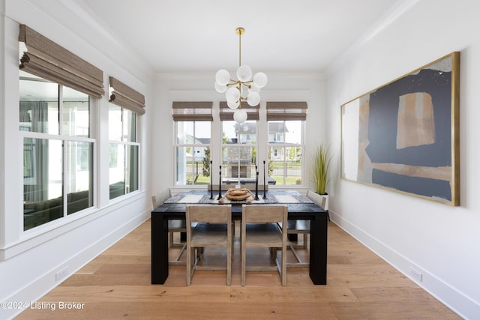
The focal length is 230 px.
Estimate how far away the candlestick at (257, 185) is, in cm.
279.8
